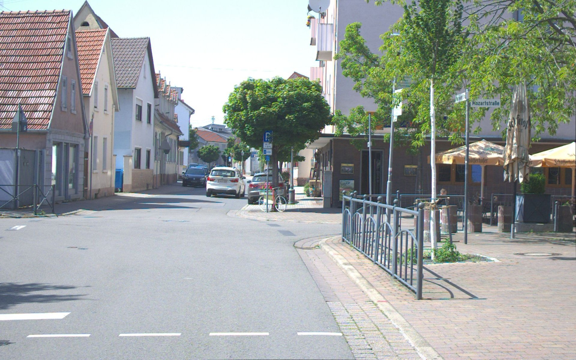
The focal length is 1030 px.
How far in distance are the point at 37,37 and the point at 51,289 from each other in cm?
2964

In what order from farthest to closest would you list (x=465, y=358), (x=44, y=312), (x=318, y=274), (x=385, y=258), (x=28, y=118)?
(x=28, y=118), (x=385, y=258), (x=318, y=274), (x=44, y=312), (x=465, y=358)

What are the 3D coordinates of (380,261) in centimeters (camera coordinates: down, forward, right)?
(124, 1510, 139)

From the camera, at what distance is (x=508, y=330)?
9037 mm

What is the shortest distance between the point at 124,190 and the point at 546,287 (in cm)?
4141

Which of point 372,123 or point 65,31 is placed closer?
point 372,123

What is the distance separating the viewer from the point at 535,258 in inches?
644

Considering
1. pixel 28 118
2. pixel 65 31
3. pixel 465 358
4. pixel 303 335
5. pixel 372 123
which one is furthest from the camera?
pixel 65 31

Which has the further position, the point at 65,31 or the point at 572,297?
the point at 65,31

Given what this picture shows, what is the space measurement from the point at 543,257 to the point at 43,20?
1157 inches

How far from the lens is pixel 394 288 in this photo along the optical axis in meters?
12.3

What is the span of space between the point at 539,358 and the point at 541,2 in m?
14.3

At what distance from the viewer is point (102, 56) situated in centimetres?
4678

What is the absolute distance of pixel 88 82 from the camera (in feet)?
141

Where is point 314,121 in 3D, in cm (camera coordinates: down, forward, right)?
(-200, 3754, 103)

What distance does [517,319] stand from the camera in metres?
9.81

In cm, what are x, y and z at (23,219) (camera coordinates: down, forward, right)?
(115, 2756, -704)

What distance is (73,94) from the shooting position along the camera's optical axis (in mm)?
40113

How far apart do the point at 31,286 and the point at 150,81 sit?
157 ft

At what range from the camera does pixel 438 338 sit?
875 centimetres

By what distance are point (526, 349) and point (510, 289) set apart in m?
3.94

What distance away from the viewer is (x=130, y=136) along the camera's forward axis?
190 feet
